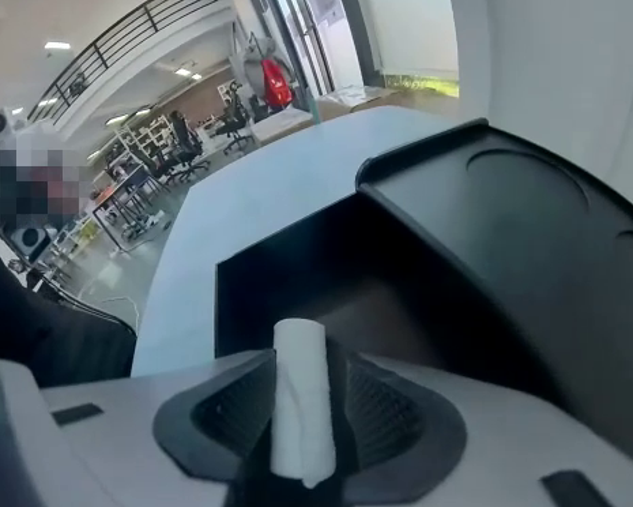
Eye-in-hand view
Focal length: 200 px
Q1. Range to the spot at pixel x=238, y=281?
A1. 154 millimetres

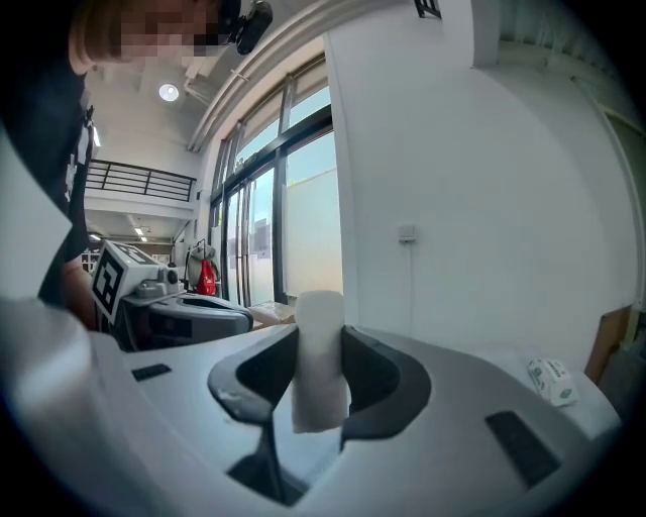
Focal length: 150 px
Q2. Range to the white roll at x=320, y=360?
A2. 92 millimetres

